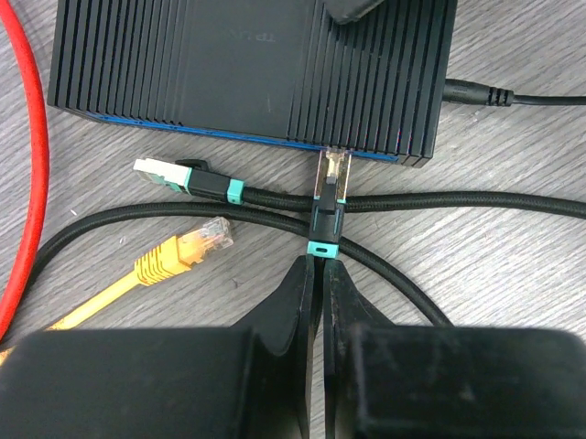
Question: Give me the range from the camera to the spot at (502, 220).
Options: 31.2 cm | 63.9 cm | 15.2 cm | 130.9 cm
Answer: 15.2 cm

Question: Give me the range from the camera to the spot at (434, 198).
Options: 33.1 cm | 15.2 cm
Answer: 15.2 cm

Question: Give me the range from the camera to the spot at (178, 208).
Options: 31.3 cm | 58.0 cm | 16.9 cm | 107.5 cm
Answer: 16.9 cm

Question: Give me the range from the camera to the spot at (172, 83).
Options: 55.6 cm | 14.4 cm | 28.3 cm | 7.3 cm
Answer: 14.4 cm

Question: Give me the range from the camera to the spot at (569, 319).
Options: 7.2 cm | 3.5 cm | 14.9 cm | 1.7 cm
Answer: 14.9 cm

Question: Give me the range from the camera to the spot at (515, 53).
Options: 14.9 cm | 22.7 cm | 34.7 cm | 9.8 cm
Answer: 14.9 cm

